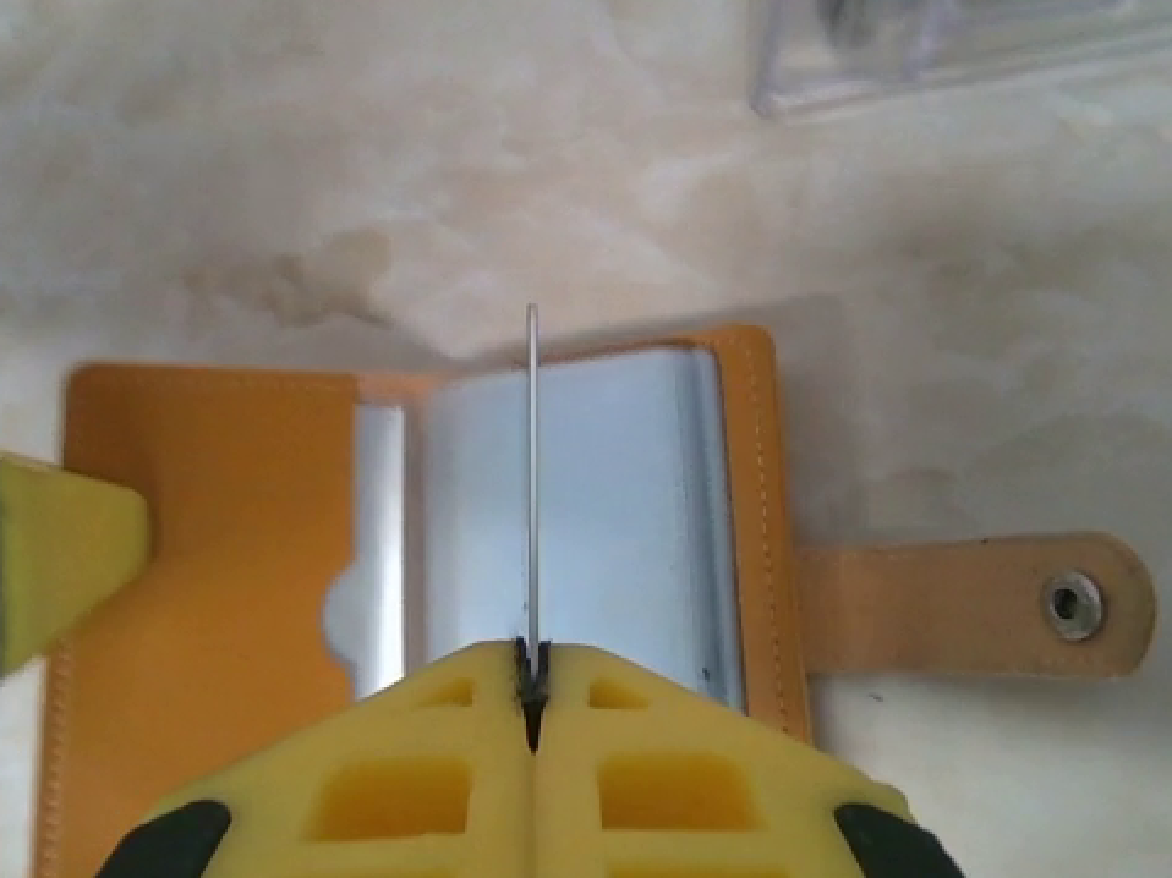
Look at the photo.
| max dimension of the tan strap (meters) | 0.054 |
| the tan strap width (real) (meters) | 0.021 |
